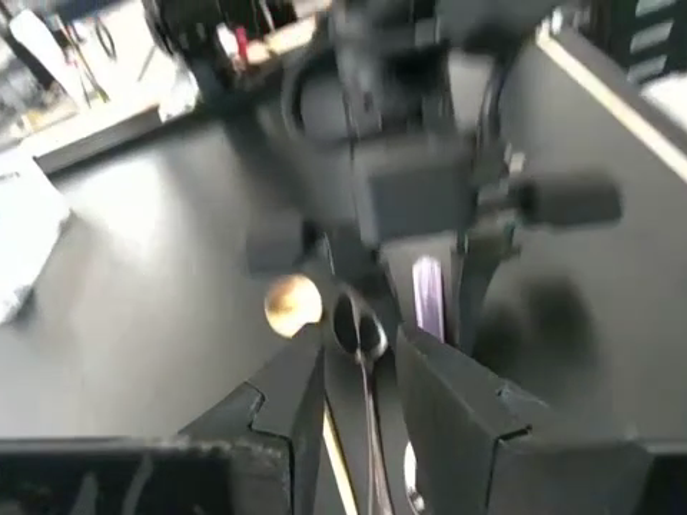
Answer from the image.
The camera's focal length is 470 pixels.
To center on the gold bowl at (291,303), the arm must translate left.
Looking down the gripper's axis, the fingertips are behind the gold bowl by 0.195m.
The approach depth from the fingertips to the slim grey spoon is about 0.155m.
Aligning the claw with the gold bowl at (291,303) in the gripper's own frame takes 0.030m to the left and 0.081m down.
